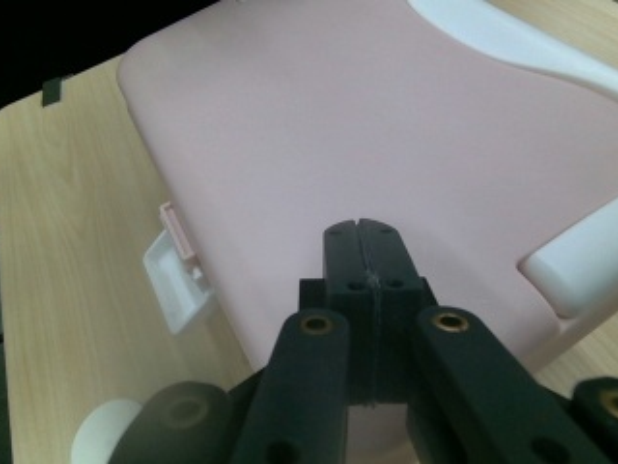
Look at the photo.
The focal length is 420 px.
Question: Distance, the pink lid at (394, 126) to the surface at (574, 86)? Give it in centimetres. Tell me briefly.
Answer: 6.0 centimetres

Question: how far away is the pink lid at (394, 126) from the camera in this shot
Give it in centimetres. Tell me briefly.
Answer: It's roughly 15.9 centimetres from the lens.

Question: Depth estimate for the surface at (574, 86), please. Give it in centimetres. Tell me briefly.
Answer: I'd say 13.1 centimetres.

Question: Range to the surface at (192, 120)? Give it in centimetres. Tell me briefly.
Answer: Depth: 17.5 centimetres.

